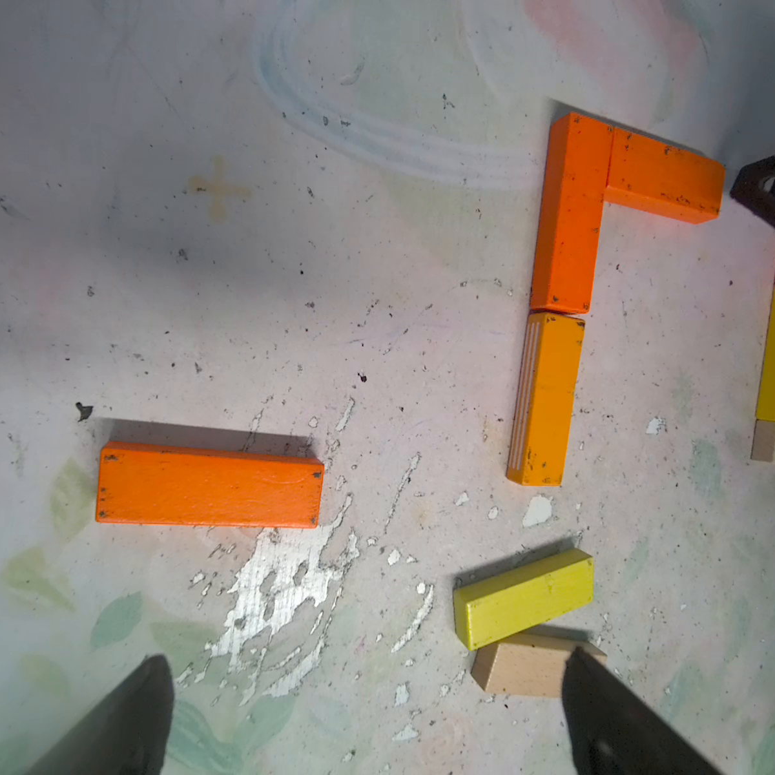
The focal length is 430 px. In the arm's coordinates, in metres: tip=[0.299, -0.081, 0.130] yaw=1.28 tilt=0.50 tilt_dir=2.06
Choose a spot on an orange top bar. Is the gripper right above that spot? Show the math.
Orange top bar: pixel (580, 138)
Where the gripper would land: (281, 507)
Error right in the picture ≈ 0.153 m
Error up in the picture ≈ 0.163 m
Picture right, in the arm's axes = (cos(yaw), sin(yaw)) = (cos(1.28), sin(1.28)) = (0.287, 0.958)
Picture up, in the arm's axes = (-sin(yaw), cos(yaw)) = (-0.958, 0.287)
Move = error right × picture right + error up × picture up = 0.153 × (0.287, 0.958) + 0.163 × (-0.958, 0.287) = (-0.112, 0.193) m
Target = tip + move = (0.299, -0.081) + (-0.112, 0.193) = (0.187, 0.112) m
Distance to move = √((-0.112)² + 0.193²) = 0.223 m
Lined up (within 0.02 m)? 0.223 ≥ 0.02, so no
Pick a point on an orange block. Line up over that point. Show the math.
Orange block: pixel (163, 485)
Where the gripper would land: (281, 507)
Error right in the picture ≈ -0.047 m
Error up in the picture ≈ 0.014 m
Picture right, in the arm's axes = (cos(yaw), sin(yaw)) = (cos(1.28), sin(1.28)) = (0.287, 0.958)
Picture up, in the arm's axes = (-sin(yaw), cos(yaw)) = (-0.958, 0.287)
Move = error right × picture right + error up × picture up = -0.047 × (0.287, 0.958) + 0.014 × (-0.958, 0.287) = (-0.027, -0.041) m
Target = tip + move = (0.299, -0.081) + (-0.027, -0.041) = (0.272, -0.122) m
Distance to move = √((-0.027)² + (-0.041)²) = 0.049 m
Lined up before the move (within 0.02 m)? 0.049 ≥ 0.02, so no
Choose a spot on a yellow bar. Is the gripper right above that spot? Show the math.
Yellow bar: pixel (542, 590)
Where the gripper would land: (281, 507)
Error right in the picture ≈ 0.147 m
Error up in the picture ≈ -0.065 m
Picture right, in the arm's axes = (cos(yaw), sin(yaw)) = (cos(1.28), sin(1.28)) = (0.287, 0.958)
Picture up, in the arm's axes = (-sin(yaw), cos(yaw)) = (-0.958, 0.287)
Move = error right × picture right + error up × picture up = 0.147 × (0.287, 0.958) + (-0.065) × (-0.958, 0.287) = (0.104, 0.122) m
Target = tip + move = (0.299, -0.081) + (0.104, 0.122) = (0.403, 0.041) m
Distance to move = √(0.104² + 0.122²) = 0.160 m
Lined up (within 0.02 m)? 0.160 ≥ 0.02, so no
